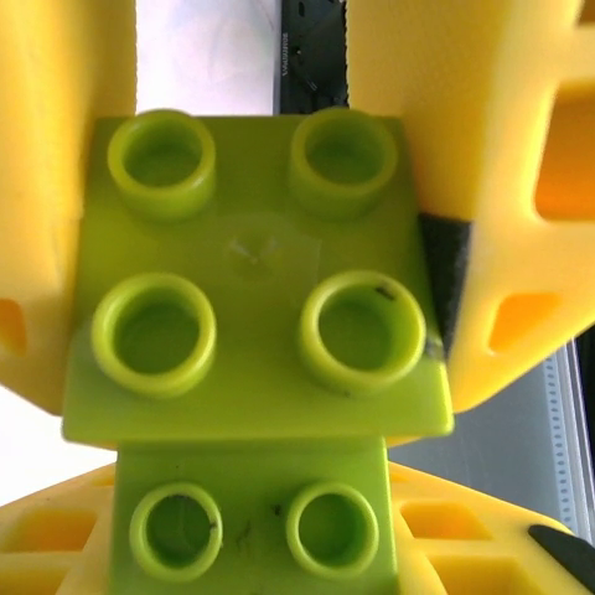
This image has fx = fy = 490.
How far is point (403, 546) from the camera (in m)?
0.058
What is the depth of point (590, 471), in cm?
66.6
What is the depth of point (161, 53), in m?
0.350
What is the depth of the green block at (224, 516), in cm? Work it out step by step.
Actual size: about 3.0 cm
Endpoints: (113, 516), (389, 516)
Apparent size = 389 - 113 = 276 px
Depth = focal length * actual size / apparent size = 490 * 3.0 / 276 = 5.3 cm
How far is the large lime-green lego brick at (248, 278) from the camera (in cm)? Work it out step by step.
Actual size: about 3.7 cm
Endpoints: (77, 282), (425, 275)
Apparent size = sqrt((425 - 77)^2 + (282 - 275)^2) = 348 px
Depth = focal length * actual size / apparent size = 490 * 3.7 / 348 = 5.2 cm
